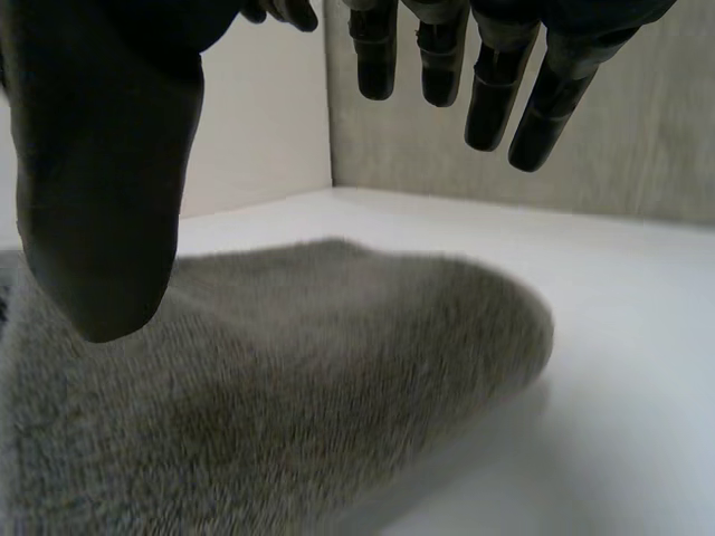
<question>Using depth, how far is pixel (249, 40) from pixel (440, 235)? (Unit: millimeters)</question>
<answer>480 millimeters.</answer>
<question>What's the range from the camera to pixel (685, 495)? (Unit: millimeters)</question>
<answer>168 millimeters.</answer>
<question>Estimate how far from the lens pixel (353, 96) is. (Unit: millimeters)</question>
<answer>859 millimeters.</answer>
